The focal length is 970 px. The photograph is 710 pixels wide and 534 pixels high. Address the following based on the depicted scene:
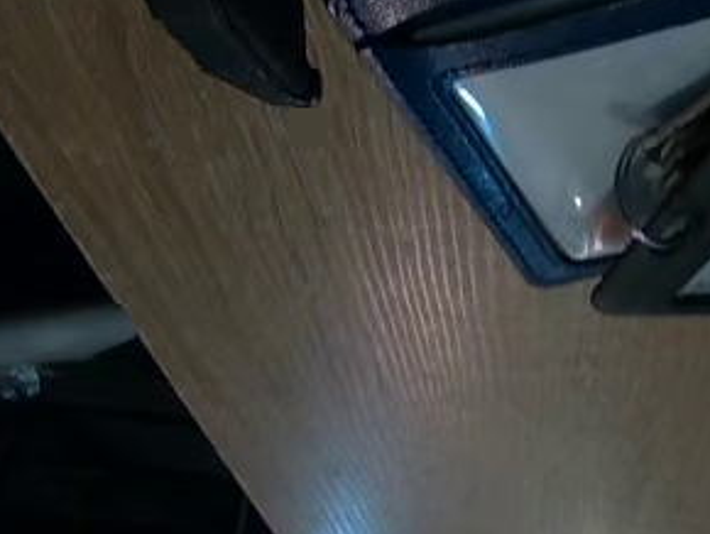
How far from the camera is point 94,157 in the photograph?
7.49 inches

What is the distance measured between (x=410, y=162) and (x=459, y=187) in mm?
15

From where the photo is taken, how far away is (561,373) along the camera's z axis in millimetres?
251

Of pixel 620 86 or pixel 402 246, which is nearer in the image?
pixel 620 86

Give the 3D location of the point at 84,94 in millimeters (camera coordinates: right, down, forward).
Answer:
(-45, -30, 175)

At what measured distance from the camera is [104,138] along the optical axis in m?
0.185

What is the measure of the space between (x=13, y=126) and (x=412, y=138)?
7.1cm

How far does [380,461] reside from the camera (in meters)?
0.308

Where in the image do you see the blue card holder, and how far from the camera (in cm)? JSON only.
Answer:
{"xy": [601, 123], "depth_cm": 14.7}

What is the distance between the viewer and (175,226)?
205 millimetres

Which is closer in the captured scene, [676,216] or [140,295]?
[676,216]

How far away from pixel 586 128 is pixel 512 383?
0.122m

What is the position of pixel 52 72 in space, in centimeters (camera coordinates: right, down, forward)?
(-5.0, -3.3, 17.2)

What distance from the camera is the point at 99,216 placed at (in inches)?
8.13

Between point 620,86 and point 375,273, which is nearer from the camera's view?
point 620,86

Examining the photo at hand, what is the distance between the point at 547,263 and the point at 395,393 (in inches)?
3.68

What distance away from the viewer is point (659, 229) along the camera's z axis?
164mm

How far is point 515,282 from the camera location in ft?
0.700
